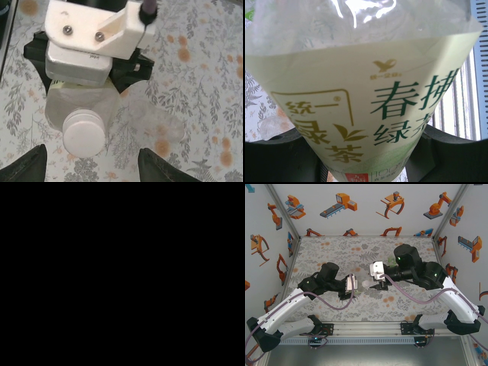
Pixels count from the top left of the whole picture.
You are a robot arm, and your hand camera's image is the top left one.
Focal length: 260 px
Is 3.9 centimeters more than the distance from the fingertips to the small round white plastic cap at (86, 136)? Reply YES or NO.
YES
